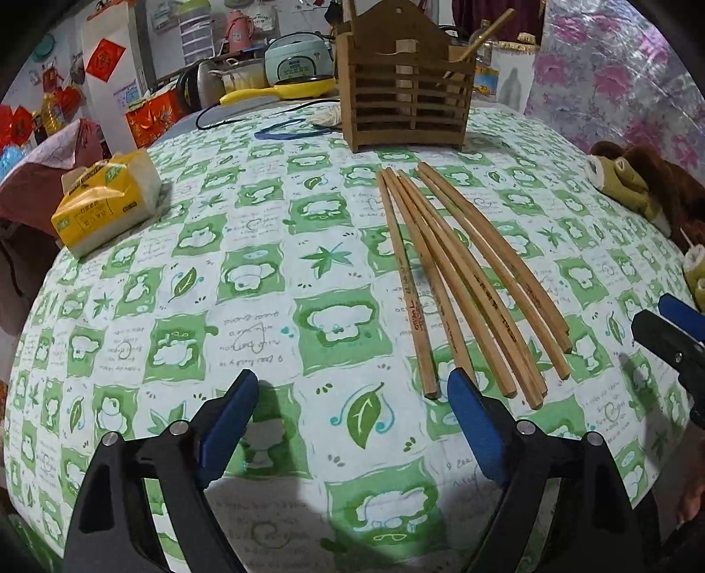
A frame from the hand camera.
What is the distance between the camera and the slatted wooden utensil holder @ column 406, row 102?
approx. 22.6 centimeters
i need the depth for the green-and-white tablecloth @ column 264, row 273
approx. 15.7 centimeters
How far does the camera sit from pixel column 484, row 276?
approx. 15.0 centimeters
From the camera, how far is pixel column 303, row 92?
approx. 47.4 centimeters
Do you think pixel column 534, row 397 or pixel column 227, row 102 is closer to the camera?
pixel column 534, row 397
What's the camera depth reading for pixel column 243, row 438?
approx. 10.1 centimeters
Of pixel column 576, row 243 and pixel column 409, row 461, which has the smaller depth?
pixel column 409, row 461
